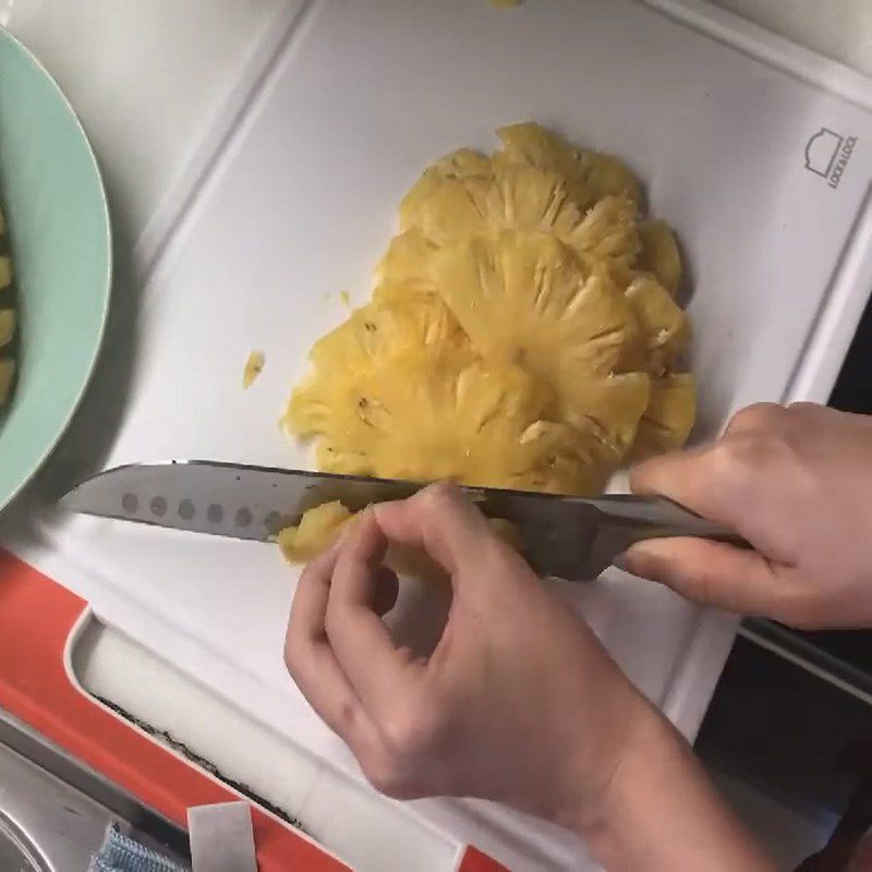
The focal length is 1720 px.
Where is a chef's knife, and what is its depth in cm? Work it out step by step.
Position in the image: (295, 493)
Opposite edges: (77, 487), (742, 542)
Apparent span = √((742 - 77)² + (542 - 487)²) = 667 px
Physical span ≈ 26.0 cm
Depth = focal length · physical span / apparent span = 1720 · 26.0 / 667 = 67.0 cm
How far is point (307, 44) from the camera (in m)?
0.78
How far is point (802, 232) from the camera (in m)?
0.76
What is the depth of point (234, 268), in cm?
74.2
